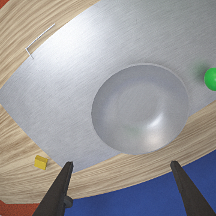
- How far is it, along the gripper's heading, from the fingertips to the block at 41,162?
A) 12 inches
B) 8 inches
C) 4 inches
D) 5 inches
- D
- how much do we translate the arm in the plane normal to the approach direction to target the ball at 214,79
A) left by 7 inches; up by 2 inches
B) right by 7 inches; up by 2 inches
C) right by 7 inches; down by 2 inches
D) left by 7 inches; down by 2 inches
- B
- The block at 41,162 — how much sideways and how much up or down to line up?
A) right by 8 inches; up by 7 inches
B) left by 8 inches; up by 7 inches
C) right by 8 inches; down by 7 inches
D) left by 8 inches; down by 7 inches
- D
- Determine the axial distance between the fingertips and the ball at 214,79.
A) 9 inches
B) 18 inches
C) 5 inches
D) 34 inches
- C
